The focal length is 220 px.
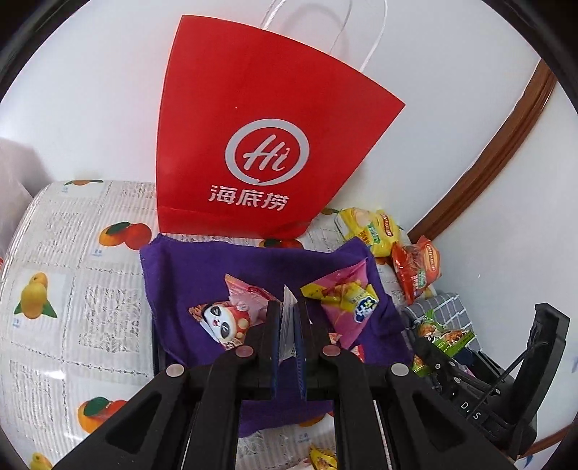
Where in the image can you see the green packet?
(441, 333)

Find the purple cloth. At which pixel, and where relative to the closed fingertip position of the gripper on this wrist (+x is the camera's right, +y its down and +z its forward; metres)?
(195,271), offset (-0.106, -0.011, 0.120)

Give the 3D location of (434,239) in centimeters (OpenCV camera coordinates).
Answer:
(48.7, -3.8, 59.8)

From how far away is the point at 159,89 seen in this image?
0.665 ft

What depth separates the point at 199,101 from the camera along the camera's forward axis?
5.72 inches

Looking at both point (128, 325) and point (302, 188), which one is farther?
point (302, 188)

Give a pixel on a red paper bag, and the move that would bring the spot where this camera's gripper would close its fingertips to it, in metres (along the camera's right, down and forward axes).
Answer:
(253, 145), offset (-0.029, -0.137, 0.065)

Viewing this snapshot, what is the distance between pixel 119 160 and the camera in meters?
0.268

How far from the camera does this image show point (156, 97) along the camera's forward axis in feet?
0.694

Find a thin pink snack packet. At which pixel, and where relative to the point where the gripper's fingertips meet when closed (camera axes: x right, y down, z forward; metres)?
[288, 318], offset (0.003, 0.005, -0.001)

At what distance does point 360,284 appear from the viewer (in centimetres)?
27.3

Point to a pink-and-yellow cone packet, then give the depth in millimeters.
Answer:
(347,307), 274 millimeters

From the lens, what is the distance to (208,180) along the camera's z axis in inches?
8.79

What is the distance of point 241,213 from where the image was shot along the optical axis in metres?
0.280

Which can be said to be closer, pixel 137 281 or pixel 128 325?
pixel 128 325

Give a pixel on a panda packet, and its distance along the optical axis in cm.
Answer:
(224, 322), 19.4 cm

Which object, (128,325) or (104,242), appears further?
(104,242)

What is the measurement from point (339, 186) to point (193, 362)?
0.271 metres

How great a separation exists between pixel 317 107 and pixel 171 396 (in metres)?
0.221

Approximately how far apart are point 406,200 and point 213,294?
0.518 metres

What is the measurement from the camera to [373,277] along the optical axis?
34.9 cm

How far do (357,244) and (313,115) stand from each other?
243 mm

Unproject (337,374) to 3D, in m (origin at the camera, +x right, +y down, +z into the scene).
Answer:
(0.018, 0.041, 0.065)
